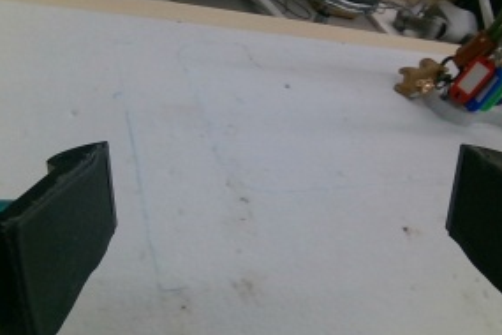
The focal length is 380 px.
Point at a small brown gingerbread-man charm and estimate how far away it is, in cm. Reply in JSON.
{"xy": [423, 76], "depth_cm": 40.0}
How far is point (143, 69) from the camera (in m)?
0.297
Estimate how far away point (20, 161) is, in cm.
20.4
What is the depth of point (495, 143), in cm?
38.9
